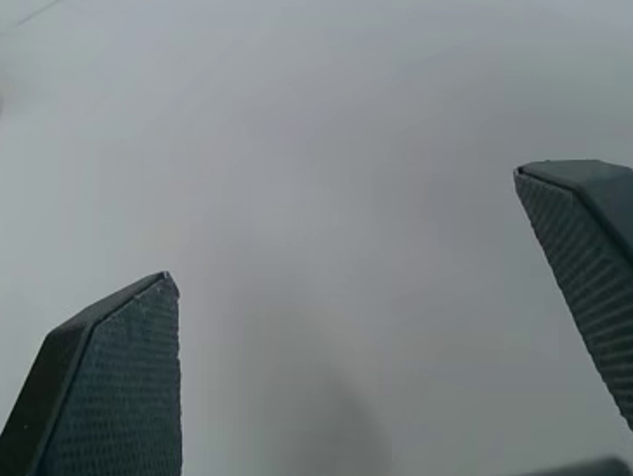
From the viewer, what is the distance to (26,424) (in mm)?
67

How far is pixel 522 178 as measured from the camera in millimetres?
100

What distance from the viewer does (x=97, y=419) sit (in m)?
0.074

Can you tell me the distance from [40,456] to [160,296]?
0.125 feet

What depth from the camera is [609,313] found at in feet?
0.249

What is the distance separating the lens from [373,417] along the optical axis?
0.133 meters

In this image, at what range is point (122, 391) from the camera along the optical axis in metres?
0.081

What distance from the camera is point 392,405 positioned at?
13.5cm

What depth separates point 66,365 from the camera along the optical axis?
0.239ft

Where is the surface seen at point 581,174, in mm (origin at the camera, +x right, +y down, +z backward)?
(32, -8, -85)

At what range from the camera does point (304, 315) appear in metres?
0.145

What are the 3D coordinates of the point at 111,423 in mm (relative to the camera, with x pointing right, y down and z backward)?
(-23, 21, -77)

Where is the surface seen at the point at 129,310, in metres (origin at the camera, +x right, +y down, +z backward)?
(-0.024, 0.009, -0.088)
